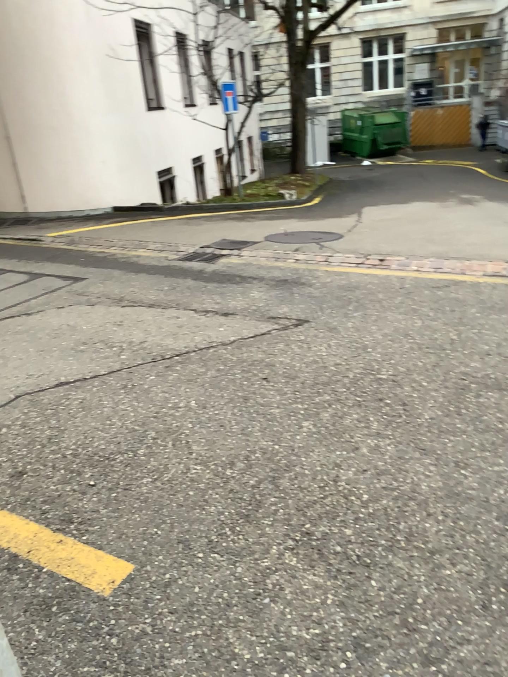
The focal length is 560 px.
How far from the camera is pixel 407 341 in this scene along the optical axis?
3717 mm

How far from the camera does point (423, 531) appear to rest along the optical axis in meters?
2.06

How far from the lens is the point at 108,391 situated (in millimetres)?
3268

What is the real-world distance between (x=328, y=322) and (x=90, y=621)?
2.76 metres

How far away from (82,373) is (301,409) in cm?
146

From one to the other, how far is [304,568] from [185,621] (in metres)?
0.44

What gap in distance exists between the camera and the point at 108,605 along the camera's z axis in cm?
183

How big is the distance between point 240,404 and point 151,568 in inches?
46.7

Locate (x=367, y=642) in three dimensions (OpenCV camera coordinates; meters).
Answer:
(0.34, 0.92, 1.66)

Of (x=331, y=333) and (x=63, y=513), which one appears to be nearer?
(x=63, y=513)

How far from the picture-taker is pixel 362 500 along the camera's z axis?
2250mm

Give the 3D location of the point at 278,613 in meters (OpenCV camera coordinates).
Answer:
(0.08, 0.89, 1.77)

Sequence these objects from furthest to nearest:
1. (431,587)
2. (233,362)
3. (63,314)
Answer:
1. (63,314)
2. (233,362)
3. (431,587)

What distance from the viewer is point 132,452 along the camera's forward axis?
266 centimetres

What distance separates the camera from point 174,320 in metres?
4.34

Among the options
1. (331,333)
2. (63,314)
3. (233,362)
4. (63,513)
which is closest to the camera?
(63,513)

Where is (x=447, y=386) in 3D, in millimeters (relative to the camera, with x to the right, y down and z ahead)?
(1078, 305, 3102)

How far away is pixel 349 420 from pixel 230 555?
106 centimetres

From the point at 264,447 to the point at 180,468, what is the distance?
408mm

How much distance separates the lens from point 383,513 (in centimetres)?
217

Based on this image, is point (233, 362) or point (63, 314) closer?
point (233, 362)

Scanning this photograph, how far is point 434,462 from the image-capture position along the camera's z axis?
2453mm
